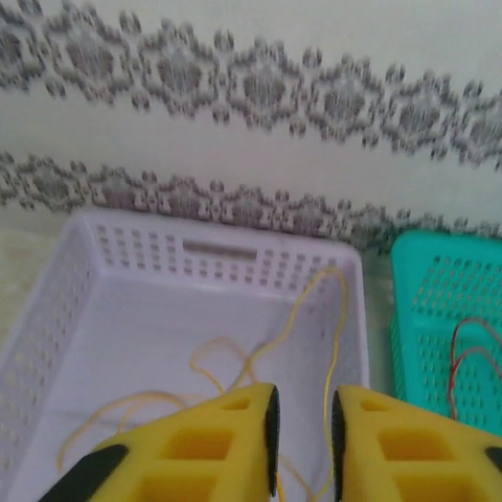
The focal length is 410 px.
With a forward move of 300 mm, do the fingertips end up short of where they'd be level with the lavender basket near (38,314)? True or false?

false

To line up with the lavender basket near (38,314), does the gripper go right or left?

left

